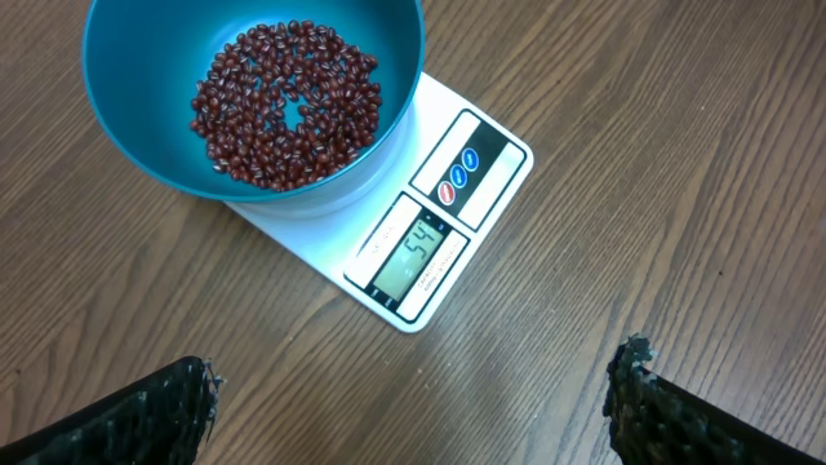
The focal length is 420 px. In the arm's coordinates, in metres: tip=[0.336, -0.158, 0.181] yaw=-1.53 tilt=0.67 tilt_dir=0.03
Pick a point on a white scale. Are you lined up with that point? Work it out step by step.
White scale: at (389, 227)
Spot straight below the gripper: (410, 343)
Offset right in the picture ≈ -0.014 m
Offset up in the picture ≈ 0.073 m
Picture right, in the arm's axes = (cos(yaw), sin(yaw)) = (cos(-1.53), sin(-1.53)) = (0.041, -0.999)
Picture up, in the arm's axes = (-sin(yaw), cos(yaw)) = (0.999, 0.041)
Move = offset right × picture right + offset up × picture up = -0.014 × (0.041, -0.999) + 0.073 × (0.999, 0.041) = (0.072, 0.017) m
Goal = tip + move = (0.336, -0.158) + (0.072, 0.017) = (0.408, -0.141) m
Length of the move = √(0.072² + 0.017²) = 0.074 m
Lined up (within 0.02 m)? 0.074 ≥ 0.02, so no
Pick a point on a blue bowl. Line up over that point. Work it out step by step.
Blue bowl: at (152, 39)
Spot straight below the gripper: (410, 343)
Offset right in the picture ≈ -0.147 m
Offset up in the picture ≈ 0.169 m
Picture right, in the arm's axes = (cos(yaw), sin(yaw)) = (cos(-1.53), sin(-1.53)) = (0.041, -0.999)
Picture up, in the arm's axes = (-sin(yaw), cos(yaw)) = (0.999, 0.041)
Move = offset right × picture right + offset up × picture up = -0.147 × (0.041, -0.999) + 0.169 × (0.999, 0.041) = (0.163, 0.154) m
Goal = tip + move = (0.336, -0.158) + (0.163, 0.154) = (0.499, -0.004) m
Length of the move = √(0.163² + 0.154²) = 0.224 m
Lined up before the move (within 0.02 m)? 0.224 ≥ 0.02, so no
